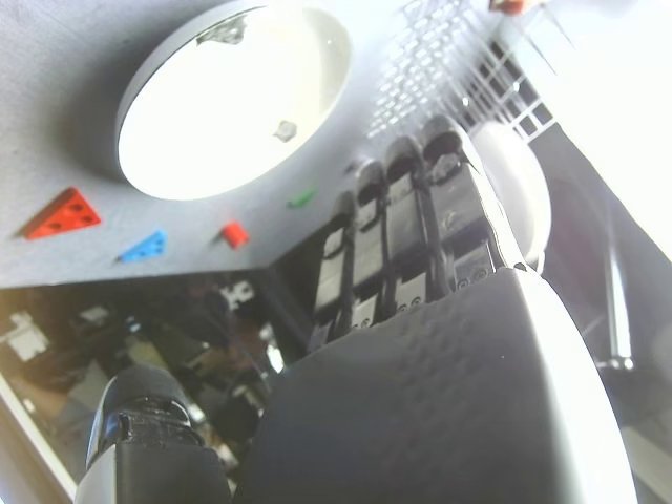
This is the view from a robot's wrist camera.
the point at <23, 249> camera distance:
258 mm
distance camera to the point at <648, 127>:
432 mm
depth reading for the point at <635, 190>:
493 mm
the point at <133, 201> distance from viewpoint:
303 mm
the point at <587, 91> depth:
454 mm
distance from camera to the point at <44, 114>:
180 mm
